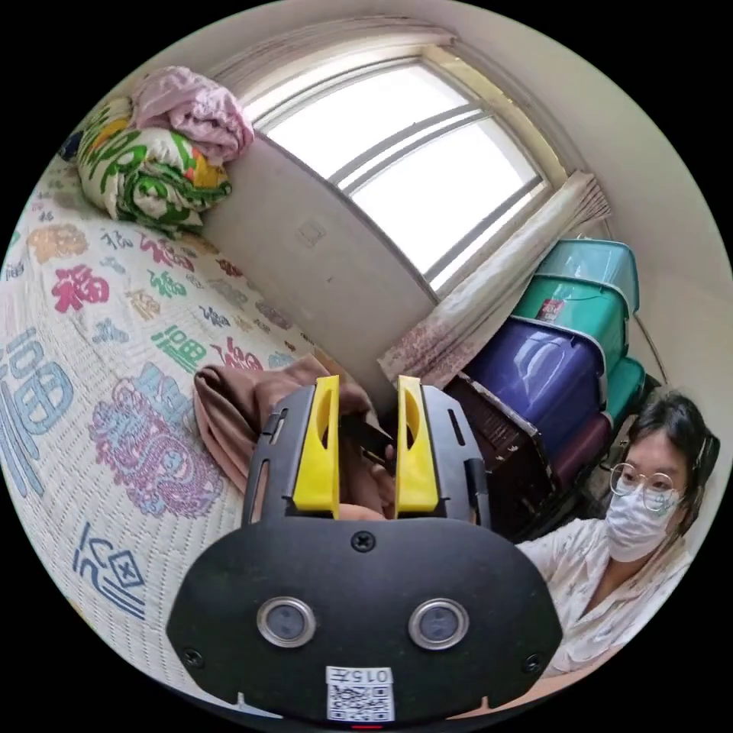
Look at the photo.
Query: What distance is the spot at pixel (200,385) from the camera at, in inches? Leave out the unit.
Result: 8.2
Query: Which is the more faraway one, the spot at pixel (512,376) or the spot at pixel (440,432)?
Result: spot at pixel (512,376)
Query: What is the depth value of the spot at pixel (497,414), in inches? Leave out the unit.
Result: 22.0
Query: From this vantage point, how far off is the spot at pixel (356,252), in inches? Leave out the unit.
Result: 31.6
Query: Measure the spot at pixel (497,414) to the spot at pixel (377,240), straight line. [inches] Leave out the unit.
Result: 31.2
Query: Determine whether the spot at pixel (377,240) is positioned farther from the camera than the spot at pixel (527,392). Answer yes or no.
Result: yes
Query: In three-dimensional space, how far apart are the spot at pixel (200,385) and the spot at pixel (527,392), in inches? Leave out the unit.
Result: 31.4
